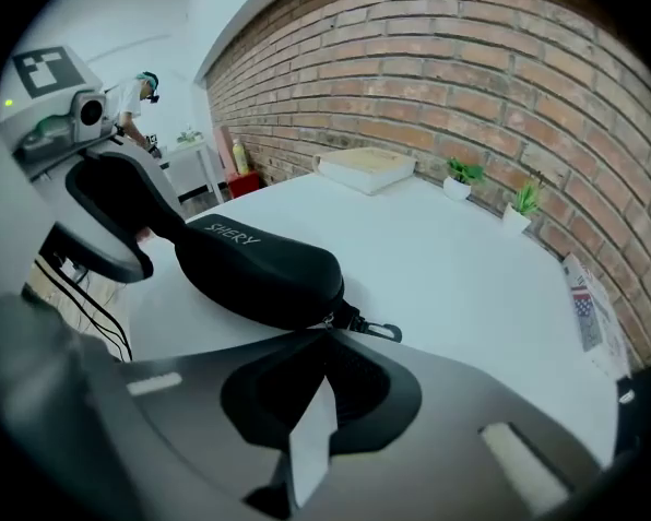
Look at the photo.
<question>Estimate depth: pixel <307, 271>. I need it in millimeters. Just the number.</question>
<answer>114</answer>
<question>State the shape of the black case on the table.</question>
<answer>It is an elongated, rounded oval.</answer>
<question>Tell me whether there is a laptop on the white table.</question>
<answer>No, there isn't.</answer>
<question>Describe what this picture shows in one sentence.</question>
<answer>A gripper's wide-angle view shows a black zippered case on a white table beside a brick wall, with two small potted plants, a white box and a person in the background.</answer>
